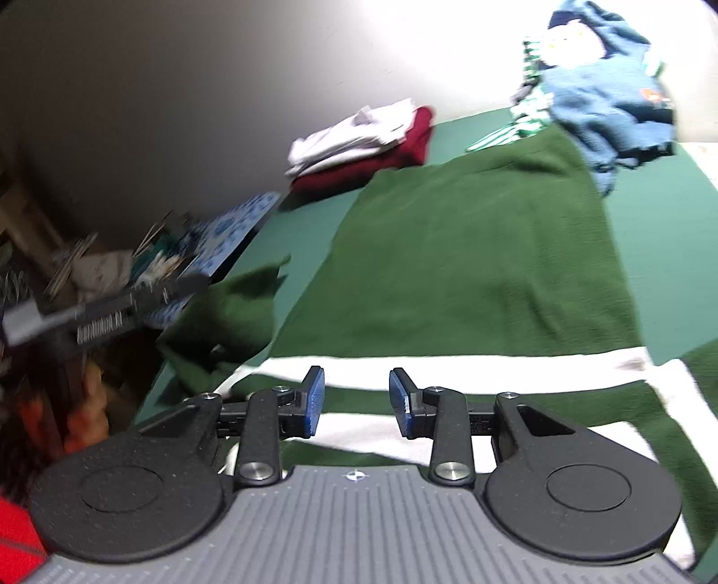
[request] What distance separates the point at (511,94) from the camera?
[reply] That's 0.549 m.
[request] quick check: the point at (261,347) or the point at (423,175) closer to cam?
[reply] The point at (261,347) is closer.
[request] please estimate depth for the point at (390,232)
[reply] 0.411 m.
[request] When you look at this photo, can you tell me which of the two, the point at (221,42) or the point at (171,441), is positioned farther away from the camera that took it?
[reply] The point at (221,42) sits farther back.
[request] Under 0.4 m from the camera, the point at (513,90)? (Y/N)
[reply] N.
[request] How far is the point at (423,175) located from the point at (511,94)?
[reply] Around 0.332 m, point to point.
